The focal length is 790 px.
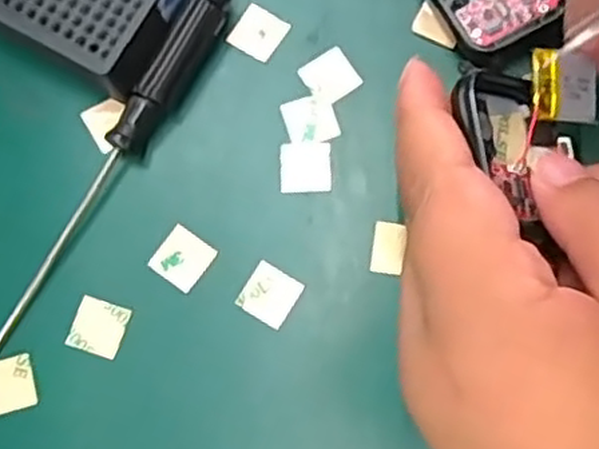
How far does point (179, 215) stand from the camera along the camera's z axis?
0.24 m

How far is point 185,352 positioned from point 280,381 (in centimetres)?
2.9

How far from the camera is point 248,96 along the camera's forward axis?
0.25 m

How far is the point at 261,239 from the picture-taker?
0.785ft

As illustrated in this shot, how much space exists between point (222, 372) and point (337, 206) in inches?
2.36

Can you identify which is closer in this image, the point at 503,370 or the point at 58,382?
the point at 503,370

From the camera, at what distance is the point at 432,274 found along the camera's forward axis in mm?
172

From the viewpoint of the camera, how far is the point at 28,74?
258 mm

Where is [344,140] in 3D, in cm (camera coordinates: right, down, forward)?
(1.4, -2.6, 24.5)

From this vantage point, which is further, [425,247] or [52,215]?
[52,215]

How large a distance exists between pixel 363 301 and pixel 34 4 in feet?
0.44

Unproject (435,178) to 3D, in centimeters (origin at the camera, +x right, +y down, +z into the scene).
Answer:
(3.1, -1.0, 17.7)

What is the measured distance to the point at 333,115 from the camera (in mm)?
246

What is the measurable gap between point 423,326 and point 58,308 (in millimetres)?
121

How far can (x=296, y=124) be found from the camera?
24.6 centimetres

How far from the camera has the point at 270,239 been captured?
0.24 m

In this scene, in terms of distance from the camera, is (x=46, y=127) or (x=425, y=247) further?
(x=46, y=127)

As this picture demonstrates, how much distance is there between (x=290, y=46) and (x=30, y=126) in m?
0.09

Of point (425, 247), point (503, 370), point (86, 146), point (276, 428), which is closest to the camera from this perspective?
point (503, 370)

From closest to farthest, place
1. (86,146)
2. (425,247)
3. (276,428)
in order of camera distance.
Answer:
(425,247) → (276,428) → (86,146)

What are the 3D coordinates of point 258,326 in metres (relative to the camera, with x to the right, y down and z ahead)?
(-0.012, 0.030, 0.235)

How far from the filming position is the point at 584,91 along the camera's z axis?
210 millimetres

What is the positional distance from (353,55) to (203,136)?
2.11 inches
